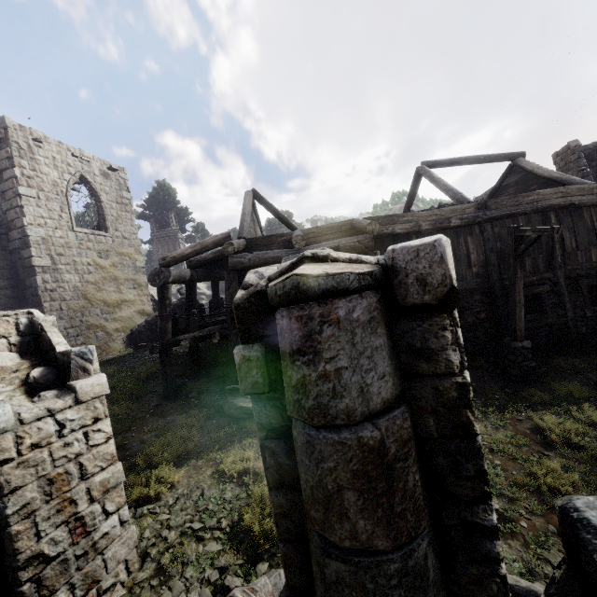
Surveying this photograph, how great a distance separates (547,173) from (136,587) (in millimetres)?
18827

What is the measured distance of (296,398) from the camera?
1561 mm

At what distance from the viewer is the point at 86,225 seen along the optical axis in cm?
3956

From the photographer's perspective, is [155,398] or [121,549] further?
[155,398]

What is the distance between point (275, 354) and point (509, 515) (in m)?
5.79

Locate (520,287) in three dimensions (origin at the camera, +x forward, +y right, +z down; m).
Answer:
(9.00, 6.68, -0.32)

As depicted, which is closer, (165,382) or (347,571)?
(347,571)

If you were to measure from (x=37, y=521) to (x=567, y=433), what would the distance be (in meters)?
9.60

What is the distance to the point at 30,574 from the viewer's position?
3.32 metres

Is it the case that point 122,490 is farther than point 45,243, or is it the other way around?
point 45,243

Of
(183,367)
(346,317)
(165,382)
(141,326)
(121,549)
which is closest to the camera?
(346,317)

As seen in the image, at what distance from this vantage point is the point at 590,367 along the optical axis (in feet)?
31.7

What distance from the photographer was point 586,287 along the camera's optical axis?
11.2 metres

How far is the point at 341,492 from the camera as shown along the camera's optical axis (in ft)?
4.70

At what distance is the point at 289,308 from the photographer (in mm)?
1587

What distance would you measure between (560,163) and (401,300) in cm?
2678

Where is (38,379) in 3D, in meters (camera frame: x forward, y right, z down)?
(4.22, -3.67, 1.14)

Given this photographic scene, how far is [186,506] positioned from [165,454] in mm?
1501

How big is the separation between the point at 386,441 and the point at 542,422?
8.49 metres

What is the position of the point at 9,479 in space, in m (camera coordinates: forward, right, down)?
(3.30, -3.20, 2.01)

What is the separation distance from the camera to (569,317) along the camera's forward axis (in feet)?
36.6

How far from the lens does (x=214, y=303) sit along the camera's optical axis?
15516 mm

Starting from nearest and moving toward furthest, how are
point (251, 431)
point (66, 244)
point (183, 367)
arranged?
point (251, 431)
point (183, 367)
point (66, 244)
